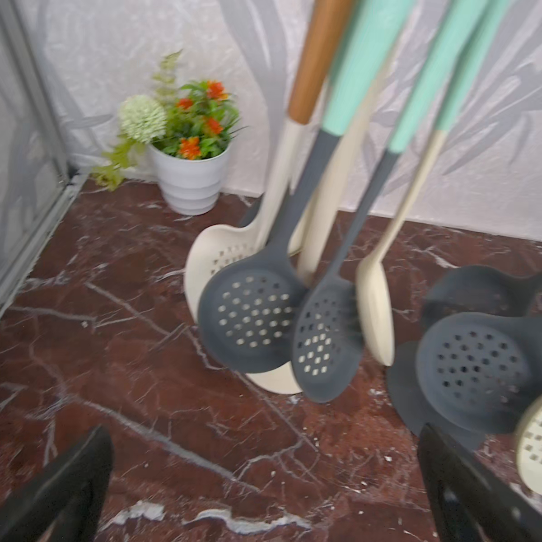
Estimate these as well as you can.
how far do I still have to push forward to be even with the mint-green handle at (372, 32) 9.5 cm.
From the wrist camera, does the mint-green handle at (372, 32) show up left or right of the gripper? Right.
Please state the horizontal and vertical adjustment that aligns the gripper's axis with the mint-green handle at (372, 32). 4.5 cm right, 11.4 cm up.
